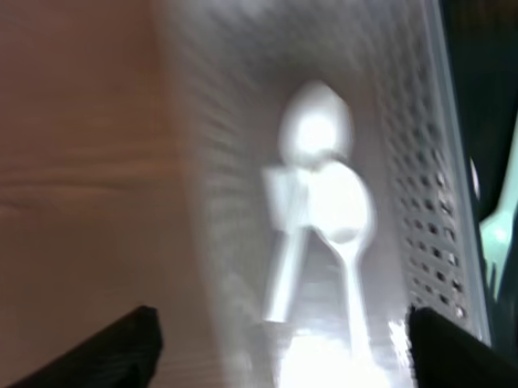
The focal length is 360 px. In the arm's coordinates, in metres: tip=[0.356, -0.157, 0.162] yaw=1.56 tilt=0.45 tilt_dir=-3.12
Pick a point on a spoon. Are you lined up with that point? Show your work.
Spoon: at (315, 128)
Spot straight below the gripper: (282, 241)
Offset right in the picture ≈ 0.023 m
Offset up in the picture ≈ 0.085 m
Picture right, in the arm's axes = (cos(yaw), sin(yaw)) = (cos(1.56), sin(1.56)) = (0.011, 1.000)
Picture up, in the arm's axes = (-sin(yaw), cos(yaw)) = (-1.000, 0.011)
Move = offset right · picture right + offset up · picture up = 0.023 · (0.011, 1.000) + 0.085 · (-1.000, 0.011) = (-0.085, 0.024) m
New position = tip + move = (0.356, -0.157) + (-0.085, 0.024) = (0.271, -0.133) m
Length of the move = √((-0.085)² + 0.024²) = 0.088 m
Lined up (within 0.02 m)? 0.088 ≥ 0.02, so no
